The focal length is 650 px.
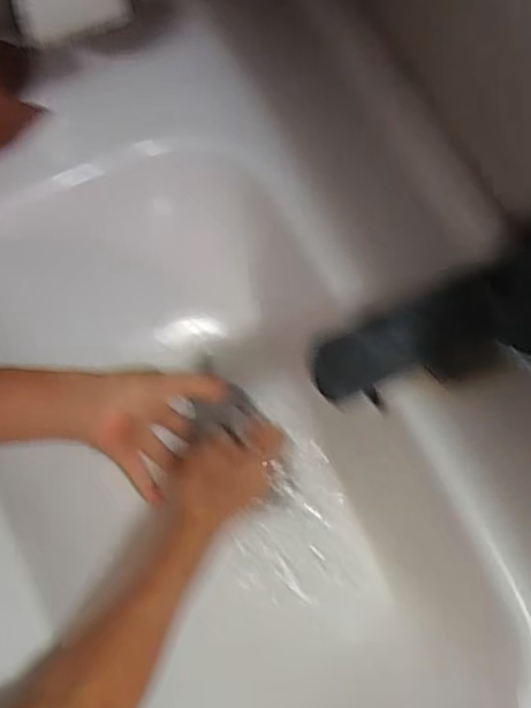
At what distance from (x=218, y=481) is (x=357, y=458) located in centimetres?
16.2

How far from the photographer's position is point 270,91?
635 mm

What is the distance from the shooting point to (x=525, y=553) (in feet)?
1.576

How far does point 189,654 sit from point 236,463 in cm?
16.5

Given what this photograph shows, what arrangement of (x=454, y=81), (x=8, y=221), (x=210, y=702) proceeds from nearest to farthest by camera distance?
(x=210, y=702), (x=8, y=221), (x=454, y=81)

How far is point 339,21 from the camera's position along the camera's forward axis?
57.7 cm

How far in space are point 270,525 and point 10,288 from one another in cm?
29.8

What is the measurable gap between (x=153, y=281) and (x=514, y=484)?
12.37 inches

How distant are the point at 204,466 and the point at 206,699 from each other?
0.593 feet

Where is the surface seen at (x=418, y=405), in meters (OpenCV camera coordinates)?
(0.109, 0.041, 0.491)

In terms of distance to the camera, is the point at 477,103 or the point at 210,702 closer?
the point at 210,702

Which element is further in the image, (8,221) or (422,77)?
(422,77)

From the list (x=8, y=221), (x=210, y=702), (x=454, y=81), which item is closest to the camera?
(x=210, y=702)

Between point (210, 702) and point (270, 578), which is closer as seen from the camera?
point (210, 702)

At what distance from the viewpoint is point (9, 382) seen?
420 millimetres

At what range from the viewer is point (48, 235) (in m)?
0.519

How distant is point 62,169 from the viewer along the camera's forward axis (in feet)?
1.737

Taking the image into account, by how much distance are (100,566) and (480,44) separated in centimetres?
49.6

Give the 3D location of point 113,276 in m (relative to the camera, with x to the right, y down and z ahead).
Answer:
(-0.125, -0.061, 0.531)

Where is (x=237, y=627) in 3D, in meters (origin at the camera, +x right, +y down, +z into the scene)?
(-0.022, 0.227, 0.510)

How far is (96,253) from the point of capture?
528 mm

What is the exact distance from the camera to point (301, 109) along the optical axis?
644 mm

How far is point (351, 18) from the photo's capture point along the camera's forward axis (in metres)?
0.575
